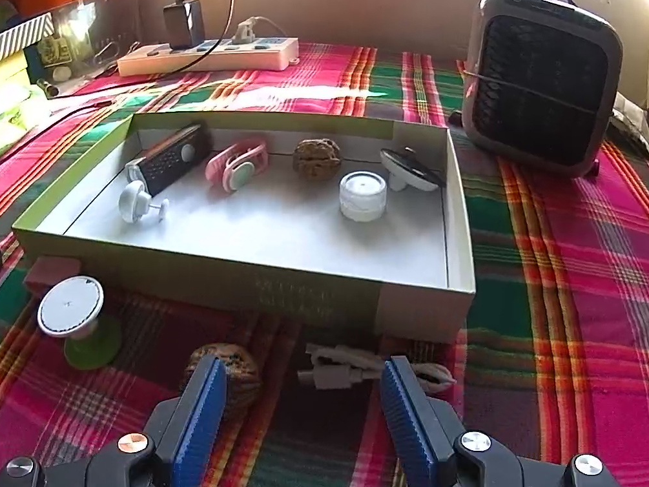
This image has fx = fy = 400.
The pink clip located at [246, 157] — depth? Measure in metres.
0.252m.
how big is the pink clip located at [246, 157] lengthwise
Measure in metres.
0.044m.
